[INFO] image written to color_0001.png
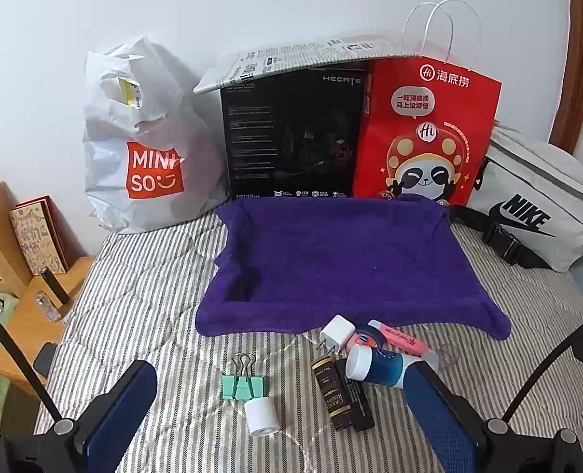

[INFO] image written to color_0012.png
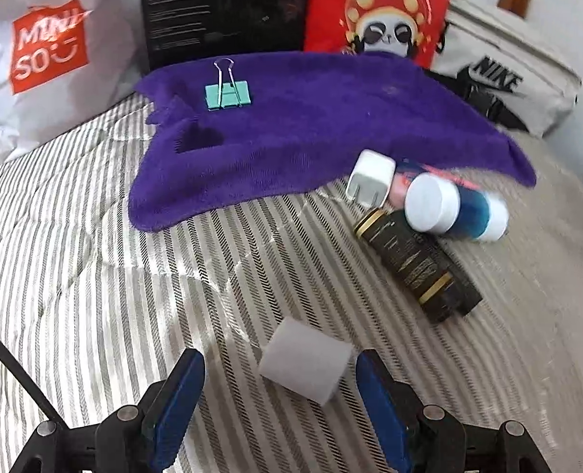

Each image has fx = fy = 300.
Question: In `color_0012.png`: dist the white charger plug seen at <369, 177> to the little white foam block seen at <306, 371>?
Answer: approx. 5.0 inches

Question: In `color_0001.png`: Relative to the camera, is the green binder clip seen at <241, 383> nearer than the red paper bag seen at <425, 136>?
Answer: yes

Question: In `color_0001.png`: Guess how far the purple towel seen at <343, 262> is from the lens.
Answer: approx. 15.9 inches

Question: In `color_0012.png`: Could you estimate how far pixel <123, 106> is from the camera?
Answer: approx. 11.3 inches

